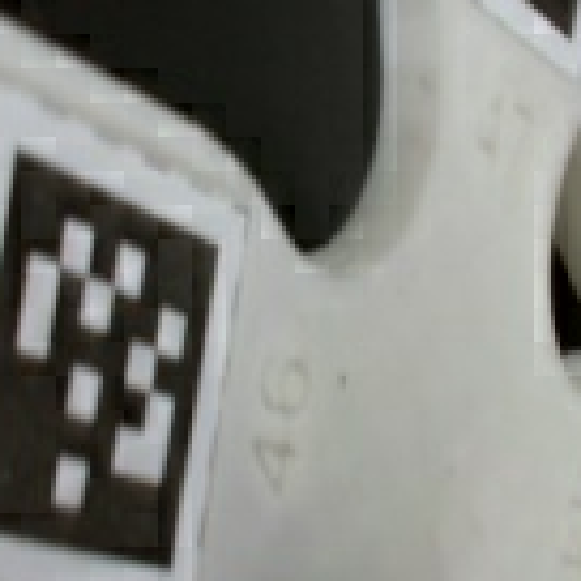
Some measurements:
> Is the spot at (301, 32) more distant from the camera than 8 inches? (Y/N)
N
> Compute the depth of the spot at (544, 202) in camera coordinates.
Depth: 4.3 inches.
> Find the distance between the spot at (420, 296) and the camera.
Maybe 4.0 inches.
